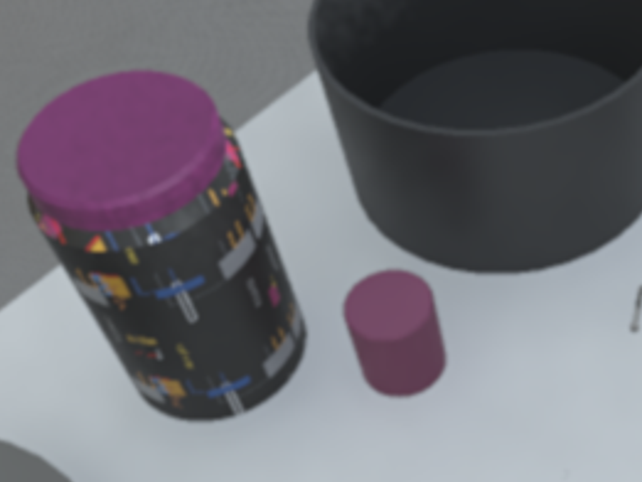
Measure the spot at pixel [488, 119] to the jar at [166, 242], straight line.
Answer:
23.8 centimeters.
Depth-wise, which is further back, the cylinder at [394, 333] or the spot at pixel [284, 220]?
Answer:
The spot at pixel [284, 220].
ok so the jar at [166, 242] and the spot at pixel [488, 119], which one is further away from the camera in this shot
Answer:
The spot at pixel [488, 119].
